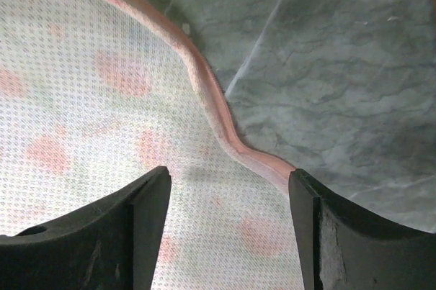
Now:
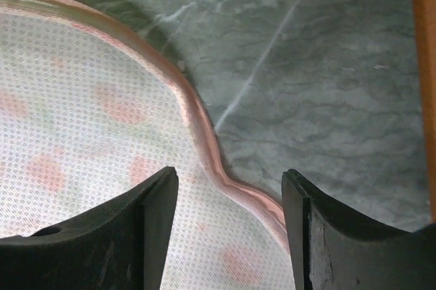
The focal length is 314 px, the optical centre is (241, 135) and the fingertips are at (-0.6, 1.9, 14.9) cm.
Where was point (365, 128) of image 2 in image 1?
[380, 84]
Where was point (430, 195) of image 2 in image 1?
out of view
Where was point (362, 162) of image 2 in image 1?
[379, 121]
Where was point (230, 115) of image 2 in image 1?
[241, 79]
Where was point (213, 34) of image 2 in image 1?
out of view
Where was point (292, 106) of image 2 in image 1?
[304, 66]
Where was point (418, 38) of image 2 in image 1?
out of view
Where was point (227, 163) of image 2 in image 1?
[240, 131]
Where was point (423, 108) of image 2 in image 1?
out of view
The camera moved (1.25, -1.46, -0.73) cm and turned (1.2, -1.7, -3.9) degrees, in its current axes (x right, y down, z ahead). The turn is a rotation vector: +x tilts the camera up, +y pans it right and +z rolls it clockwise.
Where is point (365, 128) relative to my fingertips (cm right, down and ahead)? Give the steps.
In image 1: (380, 84)
Lens distortion: small
With the camera's turn undone = (380, 84) rotated by (-1.2, 1.7, 3.9) degrees = (394, 100)
Disparity in x = 394 - 365 = 29 px
Pixels from centre = 394 - 241 = 153 px
Depth = (focal length × move right - pixels from centre × move ahead) / disparity = (314 × 1.25 - 153 × (-0.73)) / 29 = (392.5 - (-111.69)) / 29 = 504.19 / 29 = 17.4 cm
Right of the camera = (x - centre x) × depth / focal length = (365 - 241) × 17.4 / 314 = 6.9 cm
Down from the camera = (y - centre y) × depth / focal length = (128 - 135) × 17.4 / 314 = -0.4 cm
Offset = (right, down, depth) - fingertips = (6.9, -0.4, 17.4) - (-0.6, 1.9, 14.9) = (7.5, -2.3, 2.5) cm
Between the fingers? no
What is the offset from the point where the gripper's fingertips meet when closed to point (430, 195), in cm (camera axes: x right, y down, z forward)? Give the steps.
In image 1: out of view, so can't triangulate
Depth by eye ≈ 16.0 cm
Right of the camera ≈ 9.8 cm
Down from the camera ≈ 3.1 cm
Offset = (right, down, depth) - fingertips = (9.8, 3.1, 16.0) - (-0.6, 1.9, 14.9) = (10.4, 1.2, 1.1) cm
Between the fingers? no
